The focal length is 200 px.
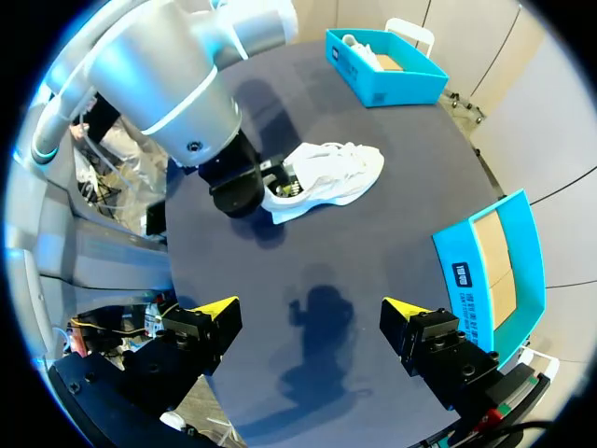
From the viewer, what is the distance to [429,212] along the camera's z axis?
417mm

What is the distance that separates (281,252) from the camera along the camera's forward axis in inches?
16.16

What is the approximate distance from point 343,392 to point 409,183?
52.8cm

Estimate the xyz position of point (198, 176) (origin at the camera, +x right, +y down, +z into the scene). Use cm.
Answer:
(-31.2, -14.5, 46.3)

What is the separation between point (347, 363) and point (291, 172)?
41.9 cm

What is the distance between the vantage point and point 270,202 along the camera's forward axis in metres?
0.347

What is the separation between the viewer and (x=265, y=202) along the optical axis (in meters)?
0.349

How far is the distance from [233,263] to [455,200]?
582mm

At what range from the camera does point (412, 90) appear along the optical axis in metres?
0.428

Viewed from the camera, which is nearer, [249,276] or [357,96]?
[249,276]

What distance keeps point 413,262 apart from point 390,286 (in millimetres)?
76

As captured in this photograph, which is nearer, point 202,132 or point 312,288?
point 202,132

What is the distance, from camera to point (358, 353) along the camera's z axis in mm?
355

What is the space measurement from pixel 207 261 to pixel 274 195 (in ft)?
0.750

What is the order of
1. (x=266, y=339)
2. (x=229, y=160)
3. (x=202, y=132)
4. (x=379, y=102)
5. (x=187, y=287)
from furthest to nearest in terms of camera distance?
(x=379, y=102)
(x=187, y=287)
(x=266, y=339)
(x=229, y=160)
(x=202, y=132)

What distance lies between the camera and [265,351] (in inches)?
14.28

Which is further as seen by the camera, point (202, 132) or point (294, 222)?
point (294, 222)

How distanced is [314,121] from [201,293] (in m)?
0.531

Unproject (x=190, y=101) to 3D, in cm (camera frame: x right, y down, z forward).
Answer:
(-10.5, -11.1, 12.0)

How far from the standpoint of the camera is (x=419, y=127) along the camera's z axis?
47.5 cm

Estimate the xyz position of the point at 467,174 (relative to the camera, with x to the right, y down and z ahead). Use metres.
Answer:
(0.473, -0.168, 0.438)

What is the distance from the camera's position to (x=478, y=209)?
0.414 metres

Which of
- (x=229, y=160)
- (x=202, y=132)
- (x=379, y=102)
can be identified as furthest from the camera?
(x=379, y=102)
